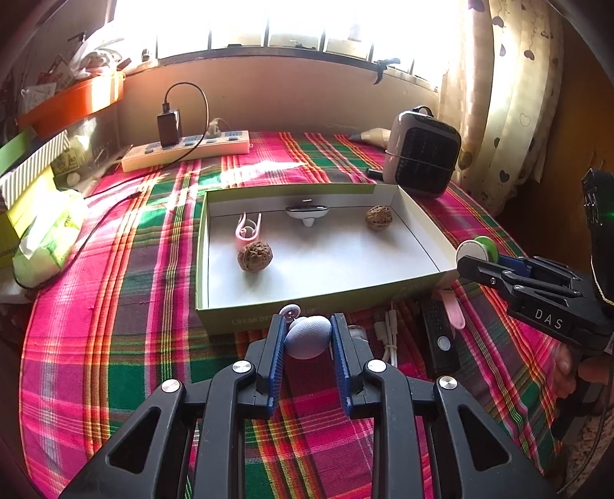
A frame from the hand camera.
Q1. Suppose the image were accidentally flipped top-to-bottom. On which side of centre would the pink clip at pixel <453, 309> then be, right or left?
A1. Right

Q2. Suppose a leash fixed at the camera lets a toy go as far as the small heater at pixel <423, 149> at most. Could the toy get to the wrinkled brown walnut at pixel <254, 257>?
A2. Yes

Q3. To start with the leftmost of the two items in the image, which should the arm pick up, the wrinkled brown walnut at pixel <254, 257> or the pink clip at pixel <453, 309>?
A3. The wrinkled brown walnut

